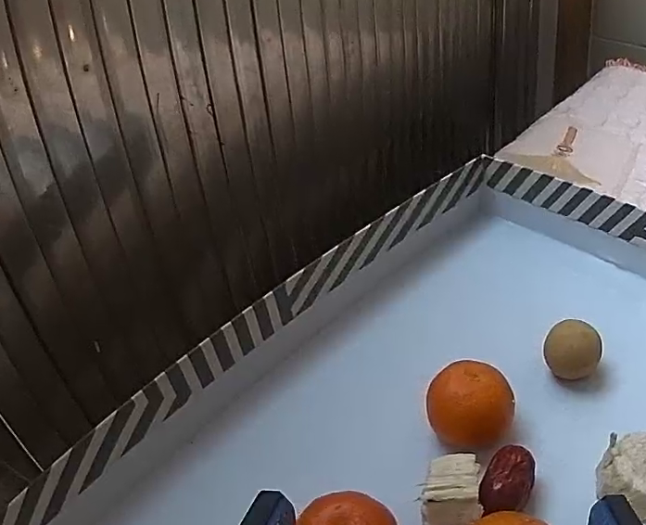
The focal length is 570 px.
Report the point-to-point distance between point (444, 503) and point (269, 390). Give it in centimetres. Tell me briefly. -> Approximately 10.1 centimeters.
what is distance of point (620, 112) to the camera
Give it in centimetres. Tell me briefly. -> About 45.7 centimeters.
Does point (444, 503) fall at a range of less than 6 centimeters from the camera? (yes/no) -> no
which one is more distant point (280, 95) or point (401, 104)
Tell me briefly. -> Point (401, 104) sits farther back.
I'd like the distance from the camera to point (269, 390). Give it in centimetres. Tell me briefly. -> Looks like 23.6 centimeters.
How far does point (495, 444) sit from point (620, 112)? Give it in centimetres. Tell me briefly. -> 39.1 centimeters
